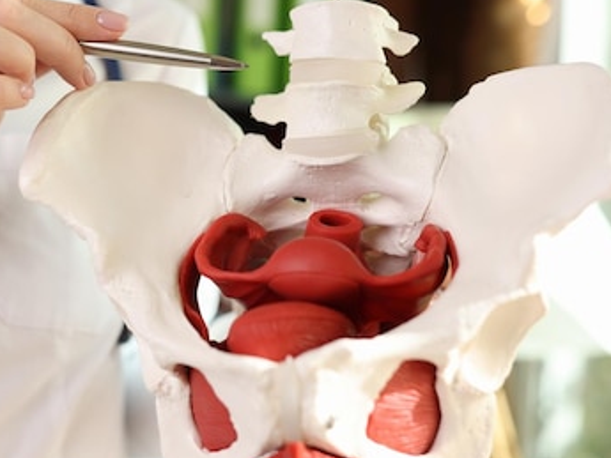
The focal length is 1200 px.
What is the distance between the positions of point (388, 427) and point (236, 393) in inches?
3.1

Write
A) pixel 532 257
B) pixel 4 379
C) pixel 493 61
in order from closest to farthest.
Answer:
pixel 532 257 < pixel 4 379 < pixel 493 61

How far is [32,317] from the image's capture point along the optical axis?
3.06 ft

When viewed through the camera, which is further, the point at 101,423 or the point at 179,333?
the point at 101,423

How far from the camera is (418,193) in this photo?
67 centimetres

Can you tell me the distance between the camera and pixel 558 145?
2.07ft

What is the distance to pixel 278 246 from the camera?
2.24ft

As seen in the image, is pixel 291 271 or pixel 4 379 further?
pixel 4 379

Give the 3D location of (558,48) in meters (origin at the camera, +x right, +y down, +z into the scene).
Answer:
(0.45, -0.32, 2.16)

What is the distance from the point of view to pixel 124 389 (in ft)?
3.43

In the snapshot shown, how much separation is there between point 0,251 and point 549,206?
1.58ft

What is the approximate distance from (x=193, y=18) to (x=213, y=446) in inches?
23.0

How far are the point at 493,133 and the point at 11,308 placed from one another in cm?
44

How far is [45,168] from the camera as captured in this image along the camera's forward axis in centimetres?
67

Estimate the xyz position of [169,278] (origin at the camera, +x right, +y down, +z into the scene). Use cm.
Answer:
(-8, 3, 66)

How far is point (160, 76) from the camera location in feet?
3.35

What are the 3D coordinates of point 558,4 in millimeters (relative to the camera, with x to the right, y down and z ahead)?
(448, -399, 2157)

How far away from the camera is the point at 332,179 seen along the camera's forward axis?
0.68 m

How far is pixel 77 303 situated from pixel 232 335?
15.1 inches

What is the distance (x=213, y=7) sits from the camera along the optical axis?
1.87 meters

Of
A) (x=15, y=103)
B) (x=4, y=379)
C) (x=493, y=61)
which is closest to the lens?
(x=15, y=103)

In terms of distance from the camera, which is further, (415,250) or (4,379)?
(4,379)

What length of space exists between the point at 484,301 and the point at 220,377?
133mm
